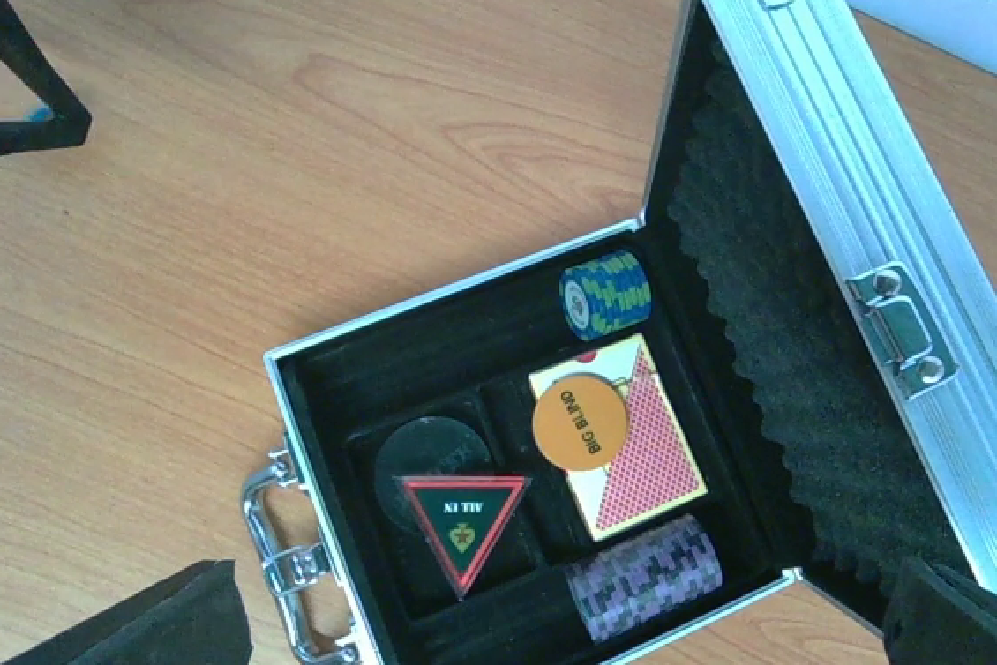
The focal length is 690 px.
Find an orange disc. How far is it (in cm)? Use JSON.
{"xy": [581, 424], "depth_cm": 35.3}
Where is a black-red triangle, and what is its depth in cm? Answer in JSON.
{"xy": [463, 512], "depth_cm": 34.9}
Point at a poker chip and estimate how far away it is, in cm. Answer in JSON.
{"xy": [604, 291], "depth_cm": 35.3}
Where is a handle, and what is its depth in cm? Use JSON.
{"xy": [290, 570], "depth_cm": 33.8}
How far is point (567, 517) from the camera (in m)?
0.36
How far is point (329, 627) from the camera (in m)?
0.35
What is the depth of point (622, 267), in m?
0.36
